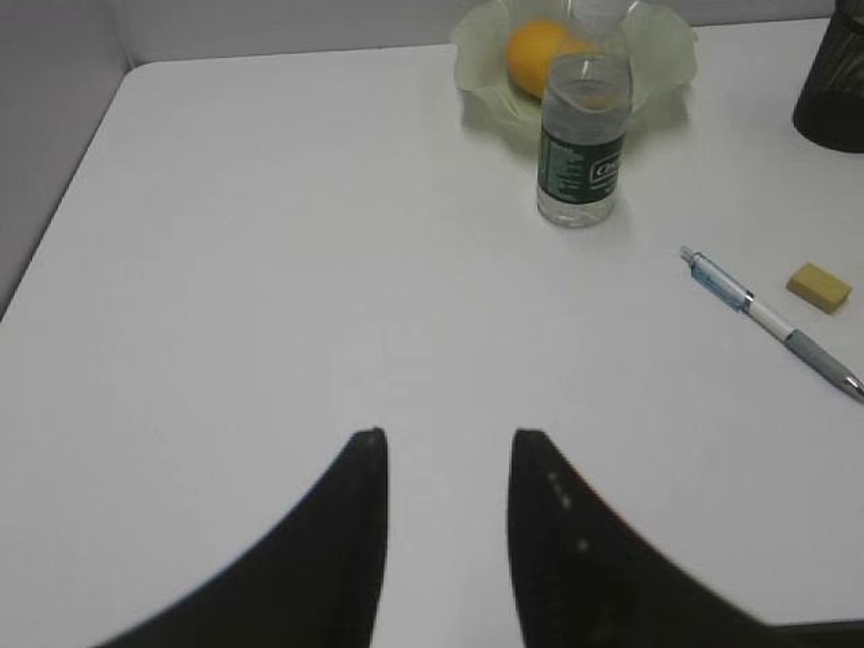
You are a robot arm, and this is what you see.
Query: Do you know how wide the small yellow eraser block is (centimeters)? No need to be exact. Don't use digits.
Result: Two centimetres.
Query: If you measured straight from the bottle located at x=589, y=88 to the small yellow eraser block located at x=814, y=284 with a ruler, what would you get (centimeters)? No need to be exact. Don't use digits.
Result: Twenty centimetres.
